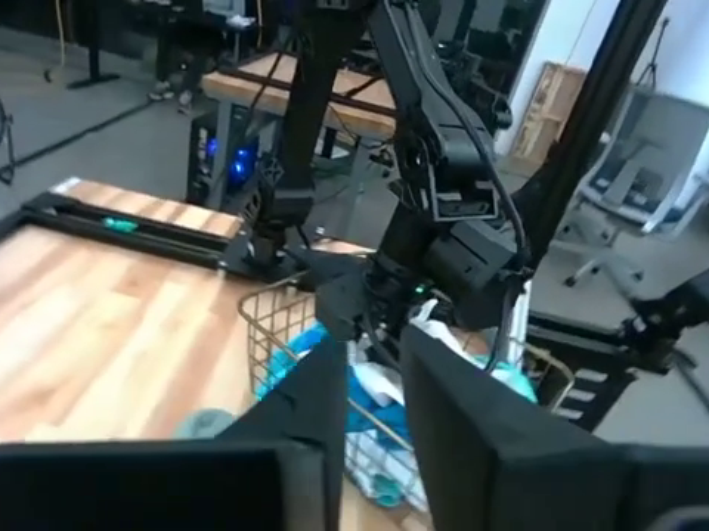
Along the viewing direction, how far away is the spot at <210, 238>?
0.779 meters
Is the spot at <564, 252> or is the spot at <67, 332> the farther one from the camera?
The spot at <564, 252>
Nearer to camera: the spot at <217, 198>, or the spot at <374, 320>?
The spot at <374, 320>
Where along the depth axis is the spot at <396, 81>, counting from the camera?
0.447 meters
is the camera less than 0.3 meters away from the spot at <22, 334>
Nope
Say how far the spot at <217, 198> is from the spot at <396, 81>.
1.945 meters
